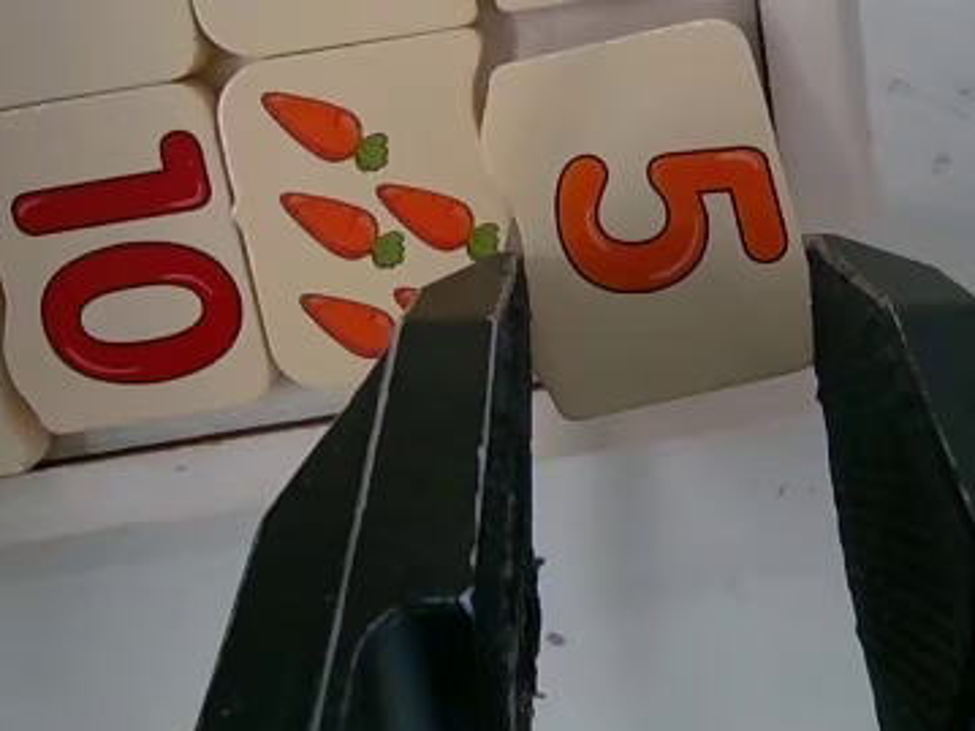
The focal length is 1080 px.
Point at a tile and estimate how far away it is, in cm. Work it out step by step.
Location: (631, 150)
Opposite edges: (607, 44), (689, 393)
Span in pixels = sqrt((689 - 607)**2 + (393 - 44)**2) = 359 px
Actual span ~ 3.5 cm
Depth = focal length * actual span / span in pixels = 1080 * 3.5 / 359 = 10.5 cm
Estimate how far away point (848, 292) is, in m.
0.090
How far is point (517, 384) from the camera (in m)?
0.087
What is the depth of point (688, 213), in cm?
10.1
